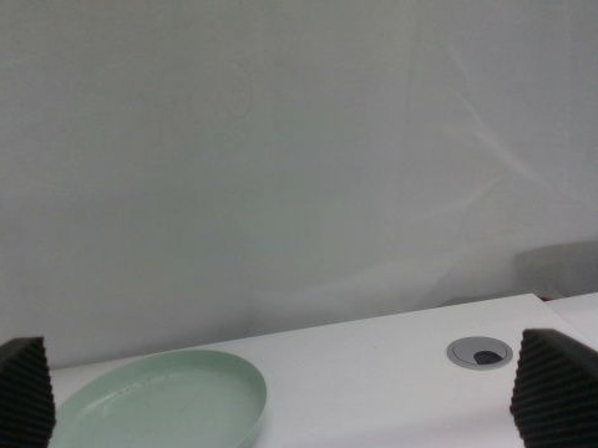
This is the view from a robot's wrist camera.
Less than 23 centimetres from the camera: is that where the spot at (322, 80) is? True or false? False.
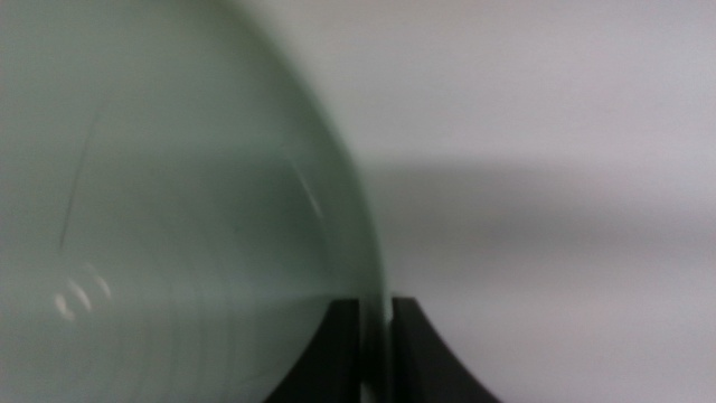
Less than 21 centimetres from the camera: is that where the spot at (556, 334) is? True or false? True.
